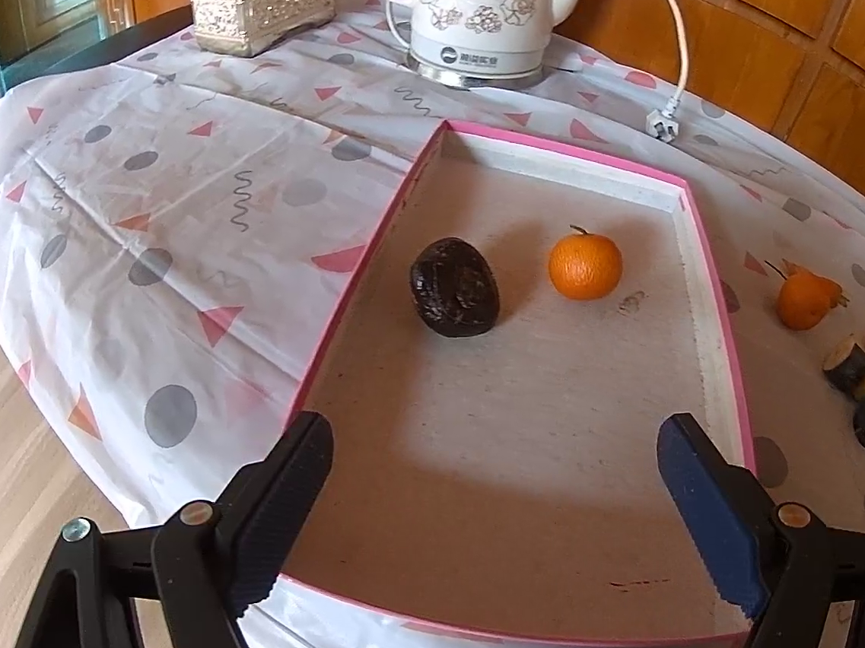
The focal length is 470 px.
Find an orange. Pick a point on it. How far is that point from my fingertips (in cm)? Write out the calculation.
Where the fingertips would meet: at (492, 407), depth ≈ 13.1 cm
Orange: at (583, 263), depth ≈ 23.1 cm
Ahead = object depth − fingertip depth = 23.1 − 13.1 = 10.0 cm
Right of the fingertips ≈ 4.5 cm
Down from the fingertips ≈ -4.6 cm
Distance = √(ahead² + right² + down²) = √(10.0² + 4.5² + (-4.6)²) = 11.9 cm
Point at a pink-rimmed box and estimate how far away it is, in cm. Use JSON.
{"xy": [495, 497], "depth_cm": 17.5}
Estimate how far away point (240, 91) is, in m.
0.382
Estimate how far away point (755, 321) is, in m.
0.279
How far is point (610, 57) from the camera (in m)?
0.508
